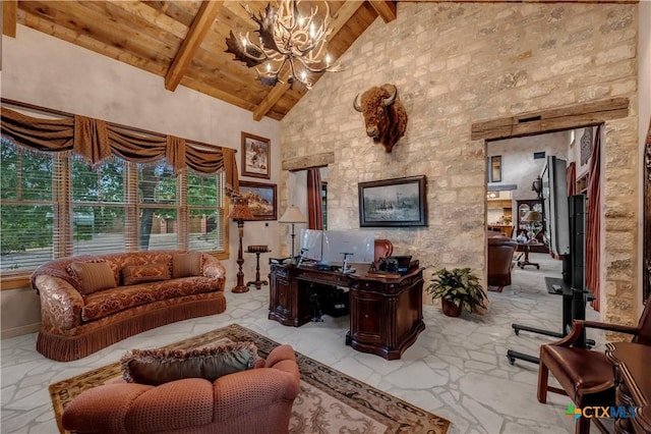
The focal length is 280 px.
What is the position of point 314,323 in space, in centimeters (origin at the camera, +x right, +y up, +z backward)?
(-14, -136, -354)

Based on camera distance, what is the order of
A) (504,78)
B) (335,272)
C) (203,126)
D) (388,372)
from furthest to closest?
(203,126)
(504,78)
(335,272)
(388,372)

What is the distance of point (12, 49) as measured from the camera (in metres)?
3.29

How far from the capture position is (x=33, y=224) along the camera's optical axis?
11.3 feet

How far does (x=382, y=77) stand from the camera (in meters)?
4.83

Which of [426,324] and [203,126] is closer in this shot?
[426,324]

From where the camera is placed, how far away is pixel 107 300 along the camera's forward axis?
3.00 m

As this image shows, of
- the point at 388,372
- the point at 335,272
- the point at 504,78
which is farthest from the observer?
the point at 504,78

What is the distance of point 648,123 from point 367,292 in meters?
3.13

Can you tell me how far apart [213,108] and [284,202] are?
7.71 ft

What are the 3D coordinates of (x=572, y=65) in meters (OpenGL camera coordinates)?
(2.98, 1.83, -3.35)

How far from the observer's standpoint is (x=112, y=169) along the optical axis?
4102 mm

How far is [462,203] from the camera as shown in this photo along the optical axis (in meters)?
4.08

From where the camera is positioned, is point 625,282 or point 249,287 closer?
point 625,282

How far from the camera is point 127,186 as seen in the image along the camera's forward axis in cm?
423

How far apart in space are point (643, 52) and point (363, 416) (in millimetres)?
4388

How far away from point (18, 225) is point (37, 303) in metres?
0.98

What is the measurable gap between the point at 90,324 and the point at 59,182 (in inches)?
80.1

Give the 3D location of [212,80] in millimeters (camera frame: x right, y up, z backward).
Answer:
(-2043, 2446, -4980)

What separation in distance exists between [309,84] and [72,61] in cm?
328

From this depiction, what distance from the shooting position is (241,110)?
567 cm

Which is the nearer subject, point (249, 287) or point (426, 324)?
point (426, 324)

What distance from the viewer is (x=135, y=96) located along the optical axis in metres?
4.26
